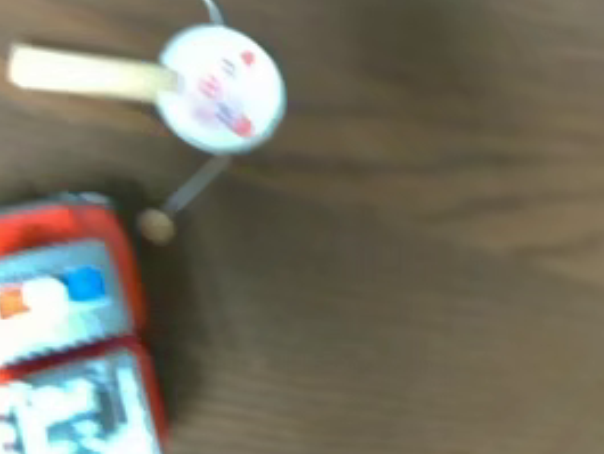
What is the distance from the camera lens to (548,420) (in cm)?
32.9

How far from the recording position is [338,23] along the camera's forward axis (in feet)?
1.054

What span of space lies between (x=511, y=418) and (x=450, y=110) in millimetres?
138

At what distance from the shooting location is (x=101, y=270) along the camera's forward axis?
21.1 centimetres

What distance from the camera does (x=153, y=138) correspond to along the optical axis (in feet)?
0.945

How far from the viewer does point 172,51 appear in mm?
286

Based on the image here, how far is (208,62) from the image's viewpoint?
0.289 meters

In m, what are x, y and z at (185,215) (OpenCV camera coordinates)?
(-0.045, -0.005, 0.288)

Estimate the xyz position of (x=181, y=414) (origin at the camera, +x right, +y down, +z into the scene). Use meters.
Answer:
(-0.044, 0.069, 0.279)

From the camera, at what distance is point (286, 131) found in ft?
1.005

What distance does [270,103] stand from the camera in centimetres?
29.6

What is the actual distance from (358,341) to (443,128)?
0.336 ft

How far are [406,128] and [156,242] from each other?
0.120m

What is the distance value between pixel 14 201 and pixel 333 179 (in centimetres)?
12.5

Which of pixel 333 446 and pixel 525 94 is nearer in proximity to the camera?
pixel 333 446

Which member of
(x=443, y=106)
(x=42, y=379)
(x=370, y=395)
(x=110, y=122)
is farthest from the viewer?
(x=443, y=106)

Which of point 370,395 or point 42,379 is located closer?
point 42,379

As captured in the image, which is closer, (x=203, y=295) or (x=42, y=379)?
(x=42, y=379)

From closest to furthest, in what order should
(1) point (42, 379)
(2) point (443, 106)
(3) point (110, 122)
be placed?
(1) point (42, 379), (3) point (110, 122), (2) point (443, 106)

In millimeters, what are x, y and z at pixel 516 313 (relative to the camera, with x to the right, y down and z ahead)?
(96, 38, 331)

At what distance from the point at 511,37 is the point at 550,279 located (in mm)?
117

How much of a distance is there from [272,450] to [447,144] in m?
0.150

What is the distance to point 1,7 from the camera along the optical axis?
275 mm
